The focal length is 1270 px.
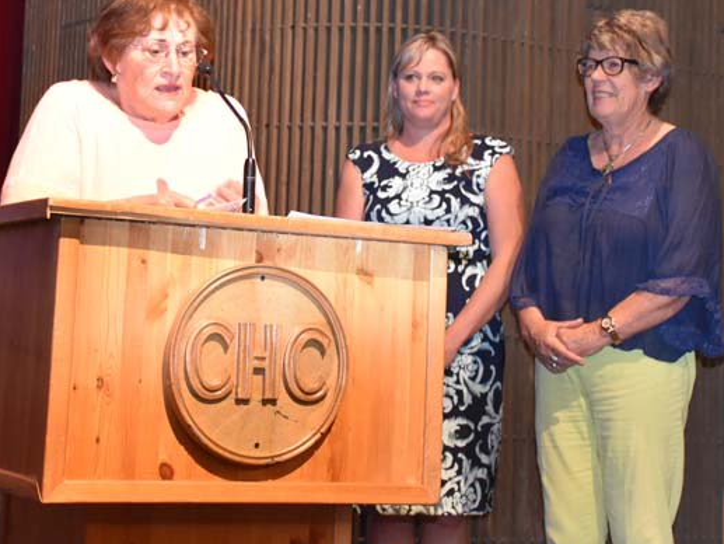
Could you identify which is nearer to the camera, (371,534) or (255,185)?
(255,185)

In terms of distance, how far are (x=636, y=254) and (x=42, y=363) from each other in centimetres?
149

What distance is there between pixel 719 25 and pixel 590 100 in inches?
85.0

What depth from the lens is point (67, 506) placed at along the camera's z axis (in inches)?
75.7

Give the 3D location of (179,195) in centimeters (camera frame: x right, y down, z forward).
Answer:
(-30, -13, 209)

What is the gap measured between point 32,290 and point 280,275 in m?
0.36

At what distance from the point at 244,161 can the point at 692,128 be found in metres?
2.88

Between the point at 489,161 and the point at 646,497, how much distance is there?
88cm

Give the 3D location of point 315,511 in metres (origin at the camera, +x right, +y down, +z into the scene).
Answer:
(-0.07, 0.37, 1.99)

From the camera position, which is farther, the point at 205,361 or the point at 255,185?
the point at 255,185

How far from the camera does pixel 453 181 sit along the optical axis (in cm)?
302

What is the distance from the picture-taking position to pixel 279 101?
4.34 metres

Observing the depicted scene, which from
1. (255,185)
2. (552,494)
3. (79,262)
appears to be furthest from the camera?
(552,494)

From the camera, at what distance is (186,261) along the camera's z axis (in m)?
1.79

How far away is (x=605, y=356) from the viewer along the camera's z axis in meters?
2.75

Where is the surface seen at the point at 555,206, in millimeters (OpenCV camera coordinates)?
(444, -150, 2910)

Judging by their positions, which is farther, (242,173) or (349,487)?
(242,173)

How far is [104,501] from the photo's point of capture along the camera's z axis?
67.5 inches

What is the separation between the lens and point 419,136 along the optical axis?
10.2ft

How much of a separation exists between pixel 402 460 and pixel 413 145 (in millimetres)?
1307

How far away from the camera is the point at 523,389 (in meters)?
4.43

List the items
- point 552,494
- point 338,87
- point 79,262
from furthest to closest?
point 338,87
point 552,494
point 79,262

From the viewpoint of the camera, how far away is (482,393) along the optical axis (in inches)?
118
